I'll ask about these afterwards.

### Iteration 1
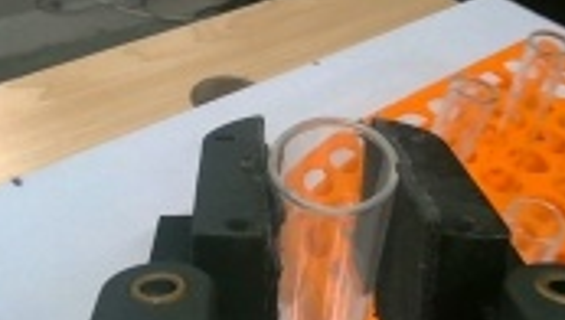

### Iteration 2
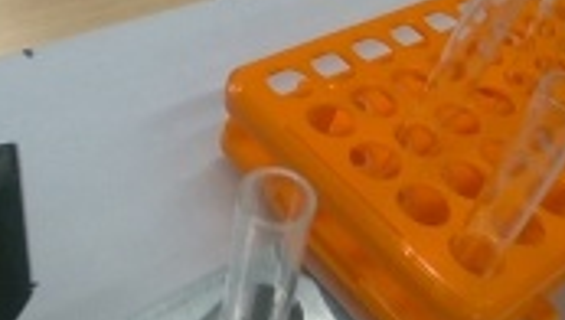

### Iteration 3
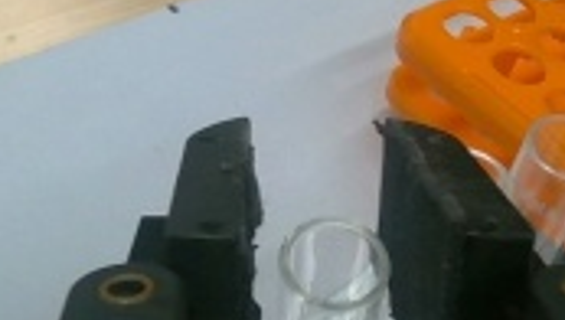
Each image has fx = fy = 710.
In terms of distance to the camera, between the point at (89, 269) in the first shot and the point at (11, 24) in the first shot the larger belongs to the point at (11, 24) in the first shot.
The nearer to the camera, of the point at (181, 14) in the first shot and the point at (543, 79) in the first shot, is the point at (543, 79) in the first shot.
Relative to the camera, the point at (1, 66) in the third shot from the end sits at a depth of 1556 millimeters.
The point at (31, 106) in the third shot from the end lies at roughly 400 millimeters from the camera.
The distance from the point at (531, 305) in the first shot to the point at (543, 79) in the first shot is 318 millimeters.
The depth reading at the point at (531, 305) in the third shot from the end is 71 millimeters.
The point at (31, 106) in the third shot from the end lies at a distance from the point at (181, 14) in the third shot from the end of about 1492 millimeters.
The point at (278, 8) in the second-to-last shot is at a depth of 381 millimeters.
